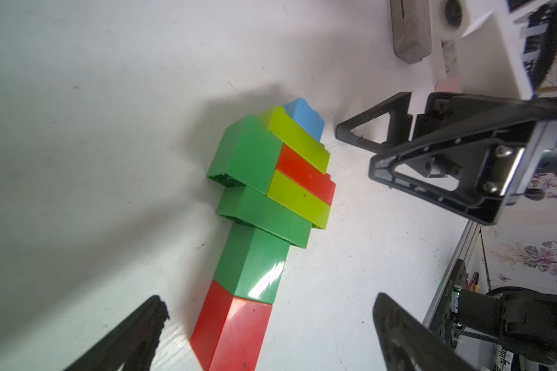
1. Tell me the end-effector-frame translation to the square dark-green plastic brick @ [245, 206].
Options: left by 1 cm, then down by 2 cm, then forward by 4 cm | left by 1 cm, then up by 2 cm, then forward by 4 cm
left by 1 cm, then up by 2 cm, then forward by 4 cm
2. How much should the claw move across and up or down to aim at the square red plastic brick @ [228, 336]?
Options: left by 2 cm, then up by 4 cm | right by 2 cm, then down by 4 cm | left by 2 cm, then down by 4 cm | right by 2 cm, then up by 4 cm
left by 2 cm, then down by 4 cm
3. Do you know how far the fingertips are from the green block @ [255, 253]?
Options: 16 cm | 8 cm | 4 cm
4 cm
